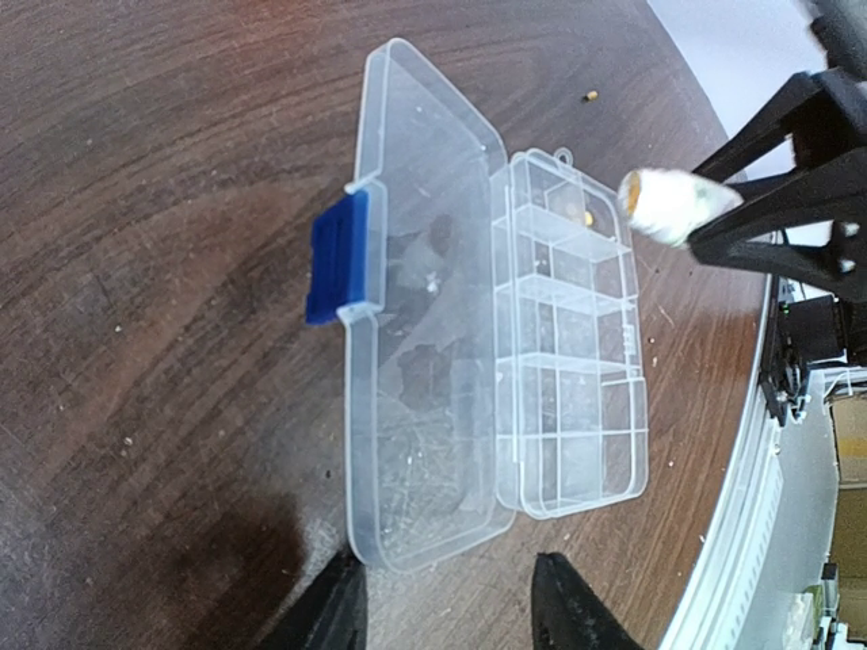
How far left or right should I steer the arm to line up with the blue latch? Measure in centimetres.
Left by 2.2cm.

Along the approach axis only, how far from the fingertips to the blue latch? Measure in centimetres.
~2.4cm.

